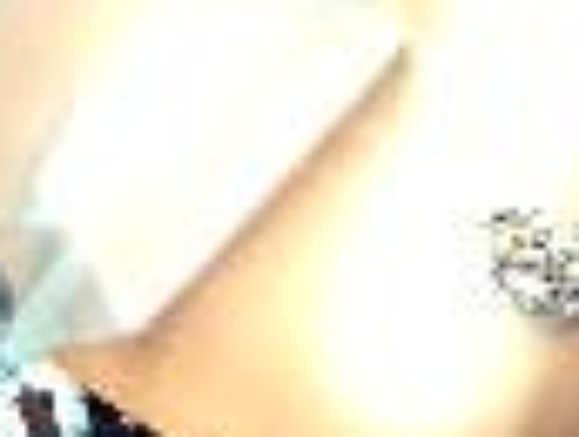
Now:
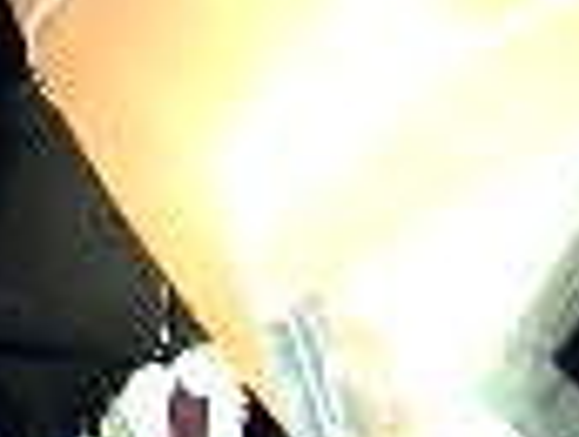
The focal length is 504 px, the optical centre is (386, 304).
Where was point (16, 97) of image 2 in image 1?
out of view
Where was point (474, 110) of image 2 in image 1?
[33, 28]
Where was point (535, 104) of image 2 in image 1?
[84, 4]
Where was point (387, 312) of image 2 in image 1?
[56, 213]
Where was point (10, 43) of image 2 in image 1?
out of view
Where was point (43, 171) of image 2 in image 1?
out of view
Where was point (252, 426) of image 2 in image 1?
[94, 401]
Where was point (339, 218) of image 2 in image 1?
out of view
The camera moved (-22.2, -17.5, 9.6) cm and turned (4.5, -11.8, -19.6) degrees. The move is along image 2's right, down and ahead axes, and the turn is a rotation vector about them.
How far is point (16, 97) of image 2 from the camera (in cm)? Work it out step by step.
Same point in image 1: out of view, so can't triangulate
Depth ≈ 279.2 cm
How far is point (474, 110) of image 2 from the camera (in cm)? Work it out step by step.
Same point in image 1: (33, 28)
Lens distortion: too large to triangulate
Depth ≈ 37.3 cm
